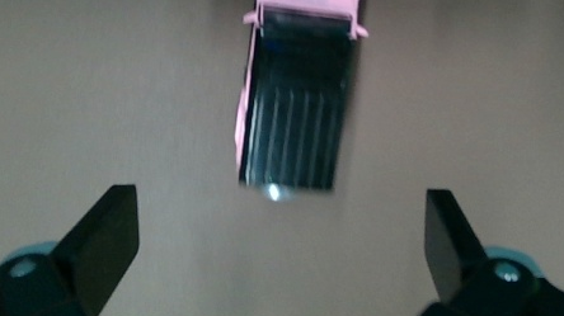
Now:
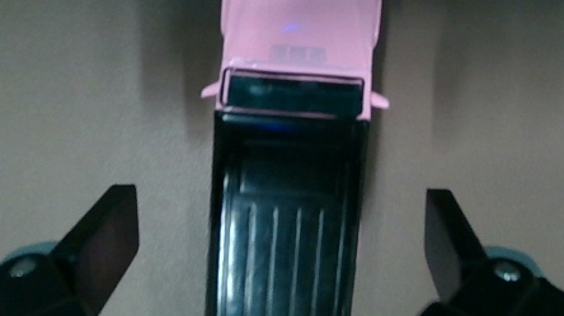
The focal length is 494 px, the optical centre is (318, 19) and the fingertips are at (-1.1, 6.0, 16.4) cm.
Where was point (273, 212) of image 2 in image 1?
[290, 94]
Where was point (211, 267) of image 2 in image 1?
[249, 131]
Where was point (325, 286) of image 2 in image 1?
[321, 145]
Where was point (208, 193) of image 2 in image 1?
[247, 81]
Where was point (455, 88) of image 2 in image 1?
[413, 31]
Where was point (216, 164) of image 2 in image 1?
[254, 62]
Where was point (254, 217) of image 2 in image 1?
[277, 97]
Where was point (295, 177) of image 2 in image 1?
[307, 71]
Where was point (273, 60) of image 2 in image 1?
[293, 0]
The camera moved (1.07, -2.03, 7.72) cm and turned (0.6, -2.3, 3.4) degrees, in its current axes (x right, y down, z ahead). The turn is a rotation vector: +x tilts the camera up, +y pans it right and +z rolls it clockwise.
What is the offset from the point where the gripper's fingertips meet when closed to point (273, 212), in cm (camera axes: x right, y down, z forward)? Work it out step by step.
Match in image 1: (290, 94)
Lens distortion: small
Without the rotation = (290, 94) rotated by (-0.6, 2.3, -3.4) degrees = (314, 100)
Shift in y = 100 − 212 = -112 px
Pixels from centre = 100 − 19 = 81 px
Depth = (focal length × move down − pixels from centre × move ahead) / shift = (494 × (-2.03) − 81 × 7.72) / (-112) = (-1002.82 − 625.32) / (-112) = -1628.14 / (-112) = 14.5 cm
Right of the camera = (x − centre x) × depth / focal length = (273 − 318) × 14.5 / 494 = -1.3 cm
Down from the camera = (y − centre y) × depth / focal length = (212 − 19) × 14.5 / 494 = 5.7 cm
From the fingertips = (right, down, depth) − fingertips = (-1.3, 5.7, 14.5) − (-1.1, 6.0, 16.4) = (-0.2, -0.3, -1.9) cm
Between the fingers? yes
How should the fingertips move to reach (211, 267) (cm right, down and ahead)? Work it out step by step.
Match in image 1: (249, 131)
Lens distortion: small
Without the rotation = (249, 131) rotated by (-0.6, 2.3, -3.4) degrees = (276, 139)
Shift in y = 139 − 267 = -128 px
Pixels from centre = 139 − 19 = 120 px
Depth = (focal length × move down − pixels from centre × move ahead) / shift = (494 × (-2.03) − 120 × 7.72) / (-128) = (-1002.82 − 926.4) / (-128) = -1929.22 / (-128) = 15.1 cm
Right of the camera = (x − centre x) × depth / focal length = (211 − 318) × 15.1 / 494 = -3.3 cm
Down from the camera = (y − centre y) × depth / focal length = (267 − 19) × 15.1 / 494 = 7.6 cm
From the fingertips = (right, down, depth) − fingertips = (-3.3, 7.6, 15.1) − (-1.1, 6.0, 16.4) = (-2.2, 1.6, -1.3) cm
Between the fingers? maybe
